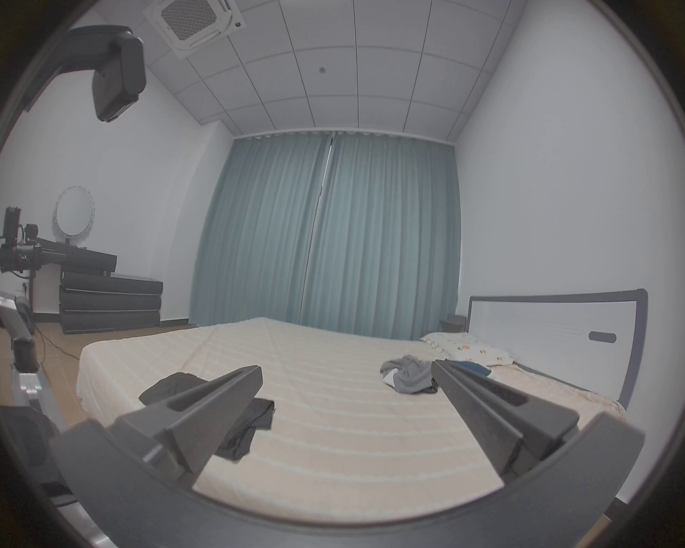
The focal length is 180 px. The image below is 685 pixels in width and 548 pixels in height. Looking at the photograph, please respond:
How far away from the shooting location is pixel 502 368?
76.8cm

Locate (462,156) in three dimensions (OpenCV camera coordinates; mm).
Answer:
(1491, -1460, 1807)

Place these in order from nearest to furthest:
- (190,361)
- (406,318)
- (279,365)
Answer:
(190,361)
(279,365)
(406,318)

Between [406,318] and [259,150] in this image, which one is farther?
[259,150]

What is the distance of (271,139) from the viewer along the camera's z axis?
7.468ft

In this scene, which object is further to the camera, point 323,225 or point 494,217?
point 323,225

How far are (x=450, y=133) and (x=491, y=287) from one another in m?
2.03

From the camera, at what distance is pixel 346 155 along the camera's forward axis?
2.11 metres

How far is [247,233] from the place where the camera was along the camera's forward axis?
209.6cm

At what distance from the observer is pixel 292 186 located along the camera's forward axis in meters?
2.12

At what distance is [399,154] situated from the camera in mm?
2052

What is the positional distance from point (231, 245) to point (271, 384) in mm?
2060

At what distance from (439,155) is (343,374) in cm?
267.8

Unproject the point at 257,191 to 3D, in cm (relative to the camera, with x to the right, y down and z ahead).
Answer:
(-110.8, -108.5, 216.7)

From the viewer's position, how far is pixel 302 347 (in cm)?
103.1

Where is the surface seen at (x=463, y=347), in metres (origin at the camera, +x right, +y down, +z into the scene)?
(0.760, 0.456, 0.989)

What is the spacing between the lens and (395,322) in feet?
6.03

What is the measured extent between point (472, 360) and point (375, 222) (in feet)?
5.17

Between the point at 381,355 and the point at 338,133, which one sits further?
the point at 338,133

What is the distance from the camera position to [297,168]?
7.035ft

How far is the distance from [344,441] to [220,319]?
7.414 ft

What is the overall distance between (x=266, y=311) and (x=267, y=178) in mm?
1701

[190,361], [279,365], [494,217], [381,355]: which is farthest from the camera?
[494,217]
